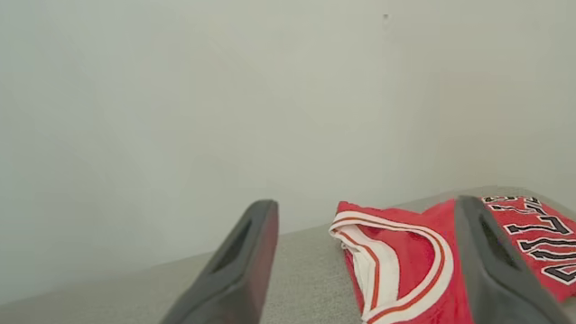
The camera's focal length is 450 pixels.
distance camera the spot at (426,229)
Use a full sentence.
The estimated depth of the spot at (426,229) from the camera is 0.352 meters.
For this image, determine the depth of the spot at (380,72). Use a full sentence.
The distance from the camera to the spot at (380,72) is 0.598 meters.
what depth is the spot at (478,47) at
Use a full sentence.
The distance from the camera to the spot at (478,47) is 0.593 meters.
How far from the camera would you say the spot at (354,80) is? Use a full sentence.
The distance between the lens and the spot at (354,80) is 0.600 meters.
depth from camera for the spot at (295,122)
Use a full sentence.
By my estimate, the spot at (295,122) is 0.612 meters from the camera.
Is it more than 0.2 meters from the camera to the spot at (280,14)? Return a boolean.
true
